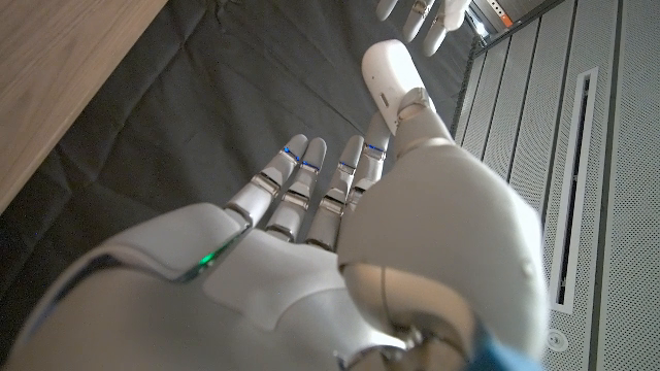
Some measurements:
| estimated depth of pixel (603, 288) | 34 in |
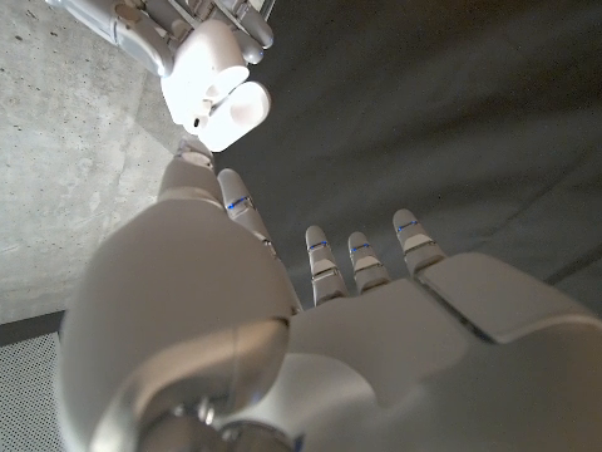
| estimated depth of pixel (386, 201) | 20 in |
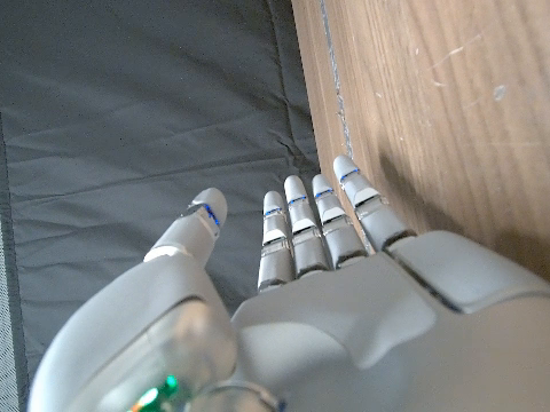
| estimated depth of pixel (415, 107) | 5 in |
